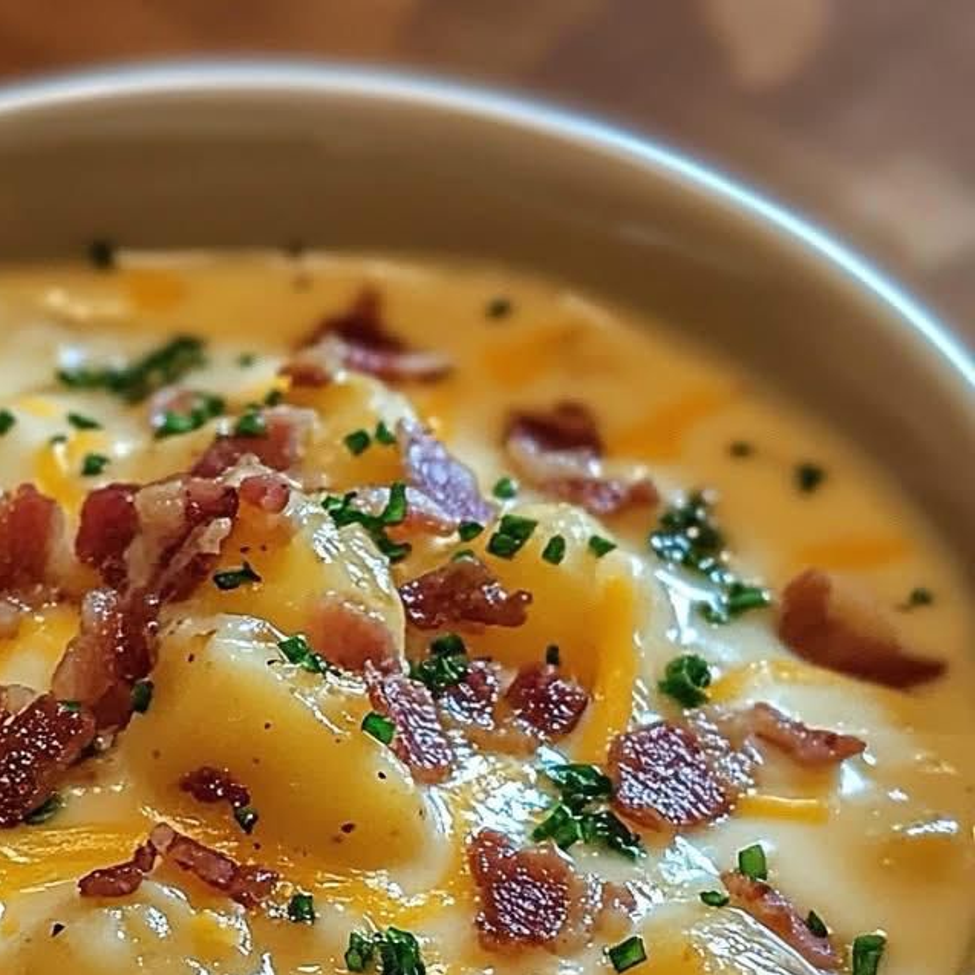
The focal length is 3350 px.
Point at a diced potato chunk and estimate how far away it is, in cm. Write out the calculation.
Position in the image: (279, 744)
Edge pixels: (161, 663), (427, 848)
Apparent span = √((427 − 161)² + (848 − 663)²) = 324 px
Real span ≈ 2.7 cm
Depth = focal length × real span / apparent span = 3350 × 2.7 / 324 = 27.9 cm
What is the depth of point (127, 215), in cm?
35.9
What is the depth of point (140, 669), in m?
0.287
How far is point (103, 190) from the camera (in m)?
0.357
